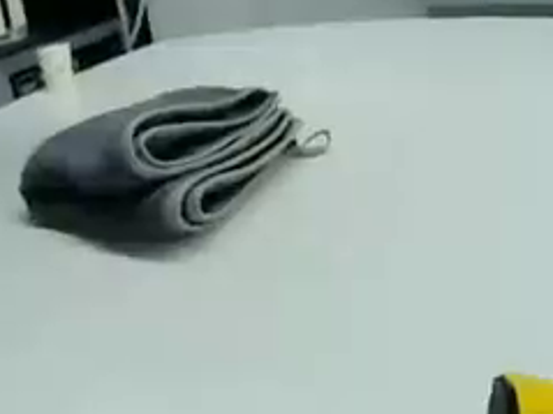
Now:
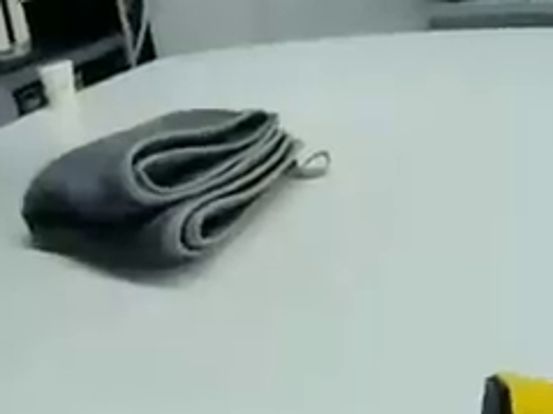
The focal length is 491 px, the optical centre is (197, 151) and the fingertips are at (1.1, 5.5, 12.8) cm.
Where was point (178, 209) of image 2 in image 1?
[178, 183]
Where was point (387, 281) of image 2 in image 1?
[389, 258]
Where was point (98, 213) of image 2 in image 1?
[98, 187]
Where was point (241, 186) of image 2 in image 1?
[241, 162]
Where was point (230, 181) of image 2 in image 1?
[230, 157]
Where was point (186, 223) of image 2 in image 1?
[186, 197]
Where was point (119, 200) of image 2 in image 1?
[120, 172]
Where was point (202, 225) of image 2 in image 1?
[202, 200]
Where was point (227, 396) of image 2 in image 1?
[230, 372]
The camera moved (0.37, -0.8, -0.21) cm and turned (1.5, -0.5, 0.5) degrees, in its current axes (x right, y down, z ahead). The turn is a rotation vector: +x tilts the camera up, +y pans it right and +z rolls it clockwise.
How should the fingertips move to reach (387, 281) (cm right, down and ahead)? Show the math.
Match in image 1: (389, 258)
Lens distortion: too large to triangulate
Estimated depth ≈ 26.0 cm
Right of the camera ≈ 10.9 cm
Down from the camera ≈ 7.4 cm
Offset = (right, down, depth) − fingertips = (10.9, 7.4, 26.0) − (1.1, 5.5, 12.8) = (9.8, 1.9, 13.2) cm
Is that point where the fingertips would close? no
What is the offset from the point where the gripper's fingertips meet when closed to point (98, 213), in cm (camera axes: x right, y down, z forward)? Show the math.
Match in image 1: (98, 187)
Lens distortion: too large to triangulate
Estimated depth ≈ 32.8 cm
Right of the camera ≈ -6.7 cm
Down from the camera ≈ 4.3 cm
Offset = (right, down, depth) − fingertips = (-6.7, 4.3, 32.8) − (1.1, 5.5, 12.8) = (-7.8, -1.2, 20.0) cm
Is that point where the fingertips would close? no
